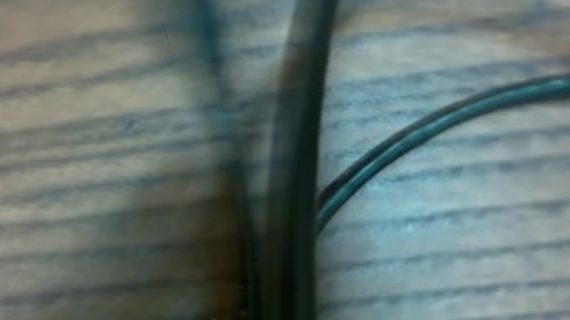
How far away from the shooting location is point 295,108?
0.355 ft

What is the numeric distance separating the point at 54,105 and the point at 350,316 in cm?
7.7

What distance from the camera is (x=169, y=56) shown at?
0.11 m

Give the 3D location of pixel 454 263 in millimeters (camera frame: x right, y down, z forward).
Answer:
(35, 21, 104)

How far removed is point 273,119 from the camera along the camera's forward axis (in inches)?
4.24

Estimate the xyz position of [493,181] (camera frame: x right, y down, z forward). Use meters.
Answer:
(0.044, 0.005, 0.107)

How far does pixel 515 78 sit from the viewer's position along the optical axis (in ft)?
0.37

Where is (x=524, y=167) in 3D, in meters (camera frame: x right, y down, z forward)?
(0.050, 0.002, 0.108)

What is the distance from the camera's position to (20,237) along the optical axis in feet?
0.33

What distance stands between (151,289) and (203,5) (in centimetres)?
6.3

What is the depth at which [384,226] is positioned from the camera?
4.13 inches

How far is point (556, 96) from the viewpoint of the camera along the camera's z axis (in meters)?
0.11

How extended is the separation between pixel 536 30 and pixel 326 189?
0.06 m

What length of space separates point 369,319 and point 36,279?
0.07m

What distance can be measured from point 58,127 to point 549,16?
110 millimetres

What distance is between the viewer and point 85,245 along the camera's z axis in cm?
10.1

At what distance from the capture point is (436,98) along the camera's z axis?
0.361 ft

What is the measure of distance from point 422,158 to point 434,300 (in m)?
0.03
